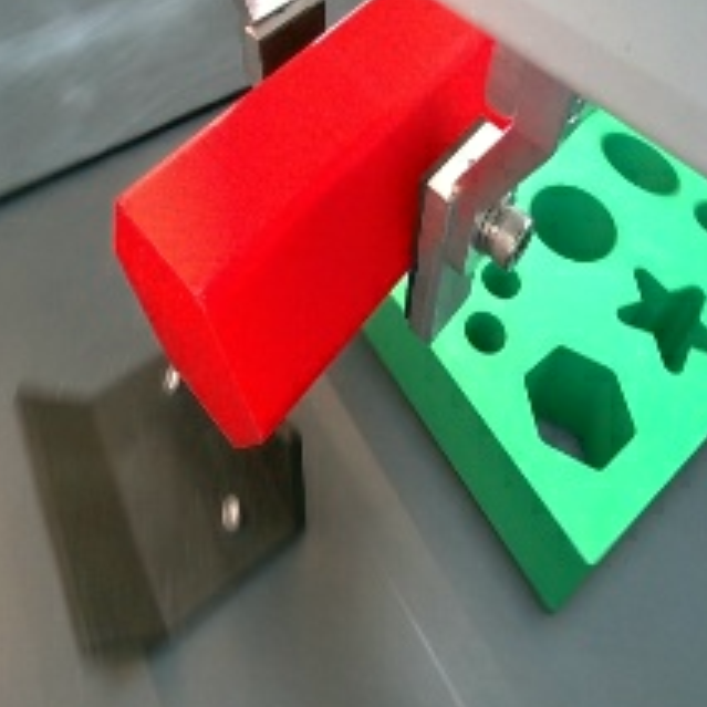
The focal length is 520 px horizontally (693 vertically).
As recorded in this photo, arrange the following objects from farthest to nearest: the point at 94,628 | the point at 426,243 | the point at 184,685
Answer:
the point at 184,685 → the point at 94,628 → the point at 426,243

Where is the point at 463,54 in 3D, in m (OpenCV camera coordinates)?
(0.029, -0.059, 0.136)

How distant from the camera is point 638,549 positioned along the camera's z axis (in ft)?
0.90

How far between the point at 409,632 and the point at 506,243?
0.579 feet

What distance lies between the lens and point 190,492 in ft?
0.89

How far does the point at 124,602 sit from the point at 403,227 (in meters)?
0.19

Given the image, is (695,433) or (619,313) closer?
(695,433)

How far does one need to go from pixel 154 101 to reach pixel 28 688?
1.061 feet

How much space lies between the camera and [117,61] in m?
0.40

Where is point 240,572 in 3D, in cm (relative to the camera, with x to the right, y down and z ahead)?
(-5.5, 8.0, 25.4)

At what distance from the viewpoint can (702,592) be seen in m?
0.27

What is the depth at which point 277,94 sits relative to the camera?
0.420 feet

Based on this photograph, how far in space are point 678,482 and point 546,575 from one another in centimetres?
10.3

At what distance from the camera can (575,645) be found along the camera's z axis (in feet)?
0.83

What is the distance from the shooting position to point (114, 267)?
351 millimetres

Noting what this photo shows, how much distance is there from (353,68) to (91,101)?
0.34 metres

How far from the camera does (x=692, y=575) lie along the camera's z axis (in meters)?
0.27

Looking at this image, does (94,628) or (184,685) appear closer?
(94,628)

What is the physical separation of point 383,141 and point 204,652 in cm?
20.3

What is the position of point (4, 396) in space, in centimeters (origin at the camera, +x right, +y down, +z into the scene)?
(-20.8, 1.9, 30.1)

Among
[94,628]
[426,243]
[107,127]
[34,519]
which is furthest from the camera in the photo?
[107,127]

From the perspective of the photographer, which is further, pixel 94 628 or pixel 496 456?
pixel 496 456

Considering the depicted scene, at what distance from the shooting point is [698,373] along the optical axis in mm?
267
